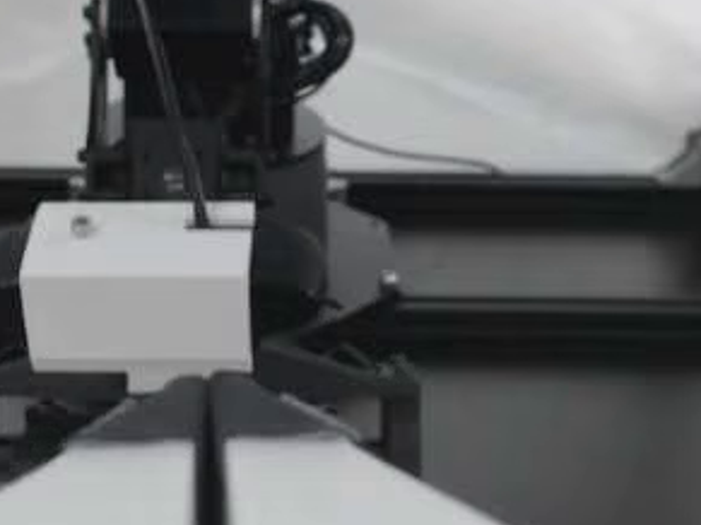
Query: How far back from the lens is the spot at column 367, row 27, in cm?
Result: about 92.7 centimetres
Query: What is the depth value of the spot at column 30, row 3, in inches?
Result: about 35.6 inches
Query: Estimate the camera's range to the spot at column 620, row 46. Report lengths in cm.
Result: about 94.3 centimetres
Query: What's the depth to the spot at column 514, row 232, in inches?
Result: about 35.1 inches
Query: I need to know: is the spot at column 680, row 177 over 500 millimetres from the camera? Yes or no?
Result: yes
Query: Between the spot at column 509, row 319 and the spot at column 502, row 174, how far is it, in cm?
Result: about 18.4 centimetres
